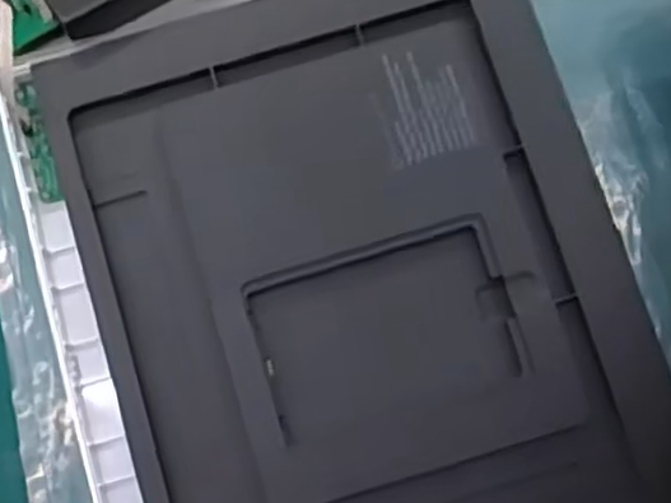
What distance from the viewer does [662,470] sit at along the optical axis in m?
0.381

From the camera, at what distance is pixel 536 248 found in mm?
400

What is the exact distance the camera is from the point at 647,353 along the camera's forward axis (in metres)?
0.390

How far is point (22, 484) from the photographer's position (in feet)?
1.282

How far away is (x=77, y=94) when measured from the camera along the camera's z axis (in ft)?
1.342

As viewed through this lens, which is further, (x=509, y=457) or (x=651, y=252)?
(x=651, y=252)

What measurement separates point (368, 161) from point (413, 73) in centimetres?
5.0

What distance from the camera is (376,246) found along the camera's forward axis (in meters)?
0.407

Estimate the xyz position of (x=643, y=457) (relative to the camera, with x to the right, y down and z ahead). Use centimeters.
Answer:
(13.9, 9.4, 38.3)

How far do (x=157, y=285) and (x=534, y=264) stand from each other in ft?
0.589

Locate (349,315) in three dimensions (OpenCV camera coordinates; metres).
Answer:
(0.006, 0.031, 0.404)

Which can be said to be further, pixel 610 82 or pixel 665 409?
pixel 610 82

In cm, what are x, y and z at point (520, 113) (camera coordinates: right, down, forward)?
(9.0, -6.7, 41.6)

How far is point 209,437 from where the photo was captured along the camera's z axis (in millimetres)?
386

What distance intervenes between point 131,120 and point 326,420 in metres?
0.174

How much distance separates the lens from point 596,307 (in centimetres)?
39.4

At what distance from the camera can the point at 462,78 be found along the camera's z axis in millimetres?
420

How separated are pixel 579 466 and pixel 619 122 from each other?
0.595 feet

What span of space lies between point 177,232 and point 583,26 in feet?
0.804

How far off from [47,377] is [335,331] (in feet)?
0.472
